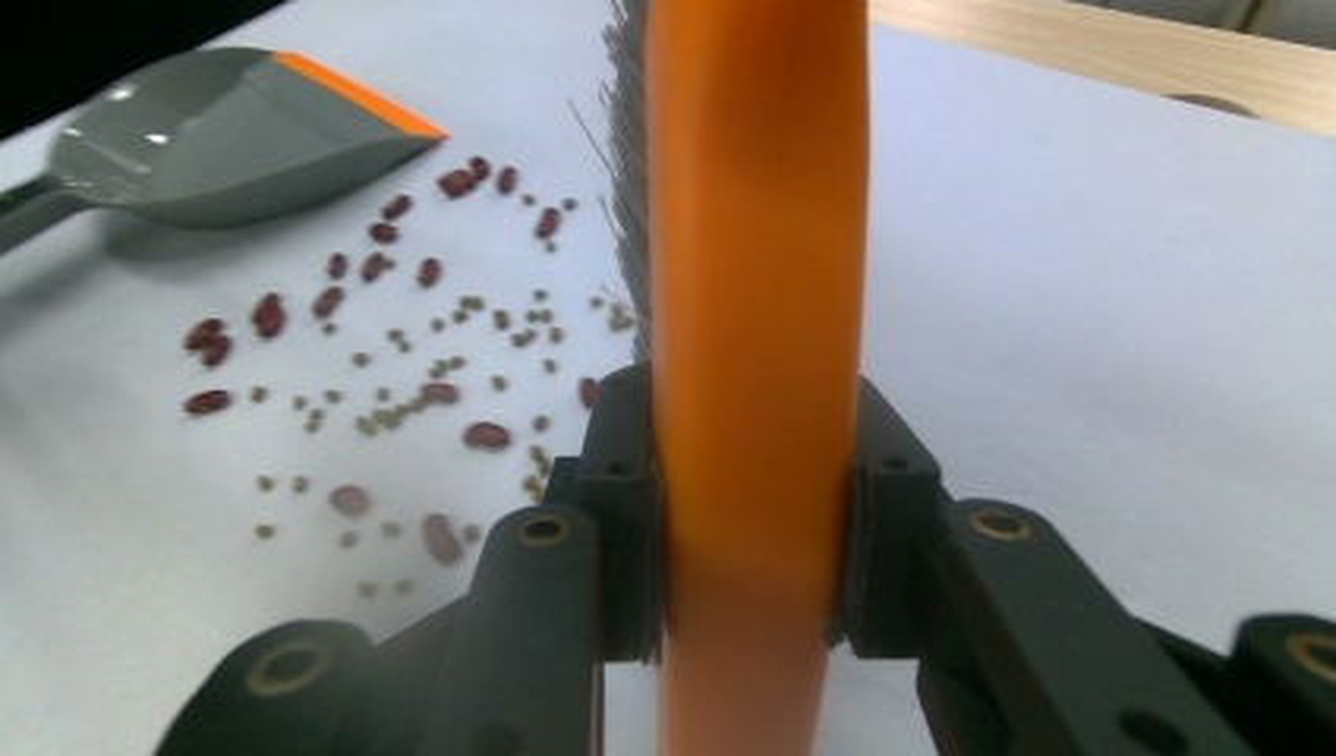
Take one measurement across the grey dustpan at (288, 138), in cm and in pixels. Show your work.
Actual size ≈ 18.9 cm
Opposite edges: (55, 138), (442, 138)
Size in the image = 442 - 55 = 387 px
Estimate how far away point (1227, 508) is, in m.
0.18
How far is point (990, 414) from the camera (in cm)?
20.9
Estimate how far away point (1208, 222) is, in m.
0.24
